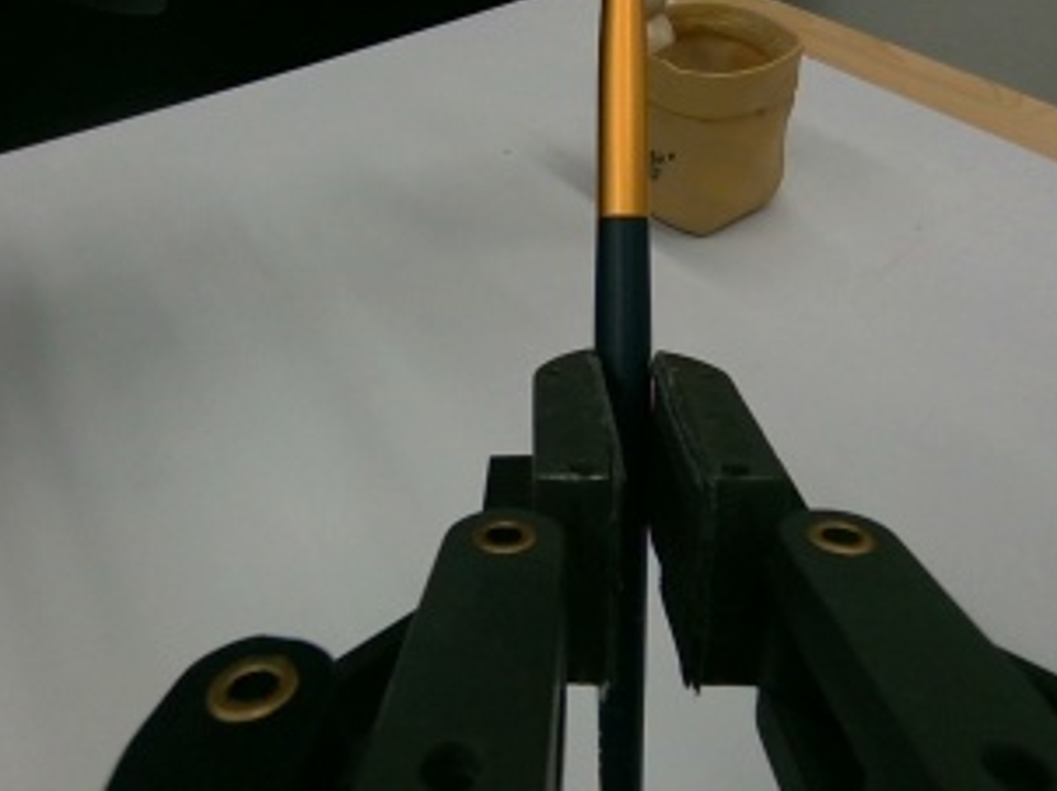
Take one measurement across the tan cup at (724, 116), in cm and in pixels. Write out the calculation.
Actual size ~ 9.8 cm
Edges: (724, 5), (724, 225)
Size in pixels = 225 - 5 = 220 px
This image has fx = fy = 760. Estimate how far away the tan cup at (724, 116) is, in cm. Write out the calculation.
Depth = focal length * actual size / size in pixels = 760 * 9.8 / 220 = 33.9 cm
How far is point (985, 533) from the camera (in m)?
0.23
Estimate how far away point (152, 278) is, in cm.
34.3
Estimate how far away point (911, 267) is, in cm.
32.3
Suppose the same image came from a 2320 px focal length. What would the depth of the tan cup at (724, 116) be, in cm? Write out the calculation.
Depth = focal length * actual size / size in pixels = 2320 * 9.8 / 220 = 103.3 cm
